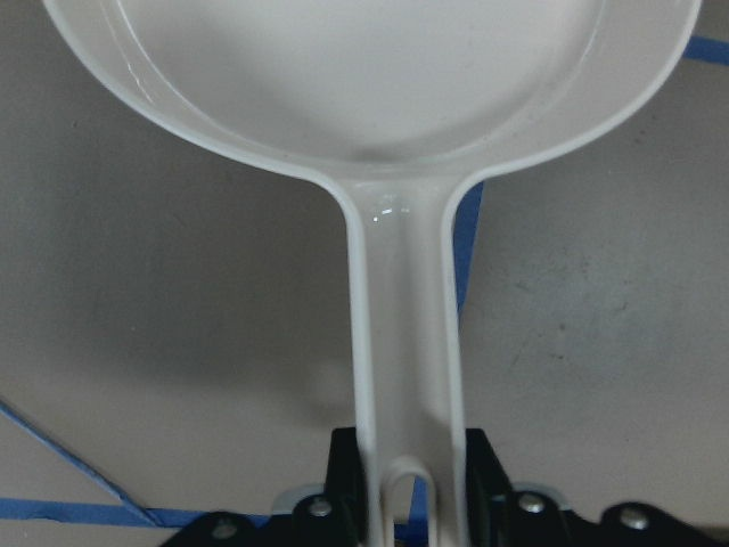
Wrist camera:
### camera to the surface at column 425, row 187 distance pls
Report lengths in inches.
6.0 in from the camera.

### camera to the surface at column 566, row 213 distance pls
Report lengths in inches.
9.4 in from the camera.

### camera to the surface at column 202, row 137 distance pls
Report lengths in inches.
6.2 in from the camera.

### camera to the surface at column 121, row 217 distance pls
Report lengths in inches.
8.5 in from the camera.

